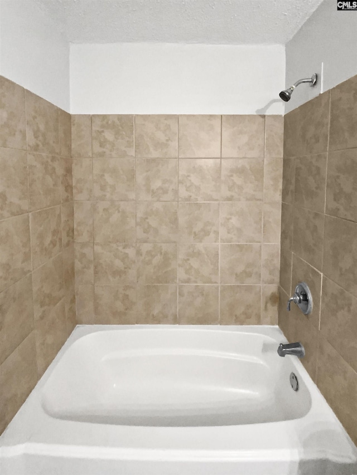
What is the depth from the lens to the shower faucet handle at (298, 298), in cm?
157.4
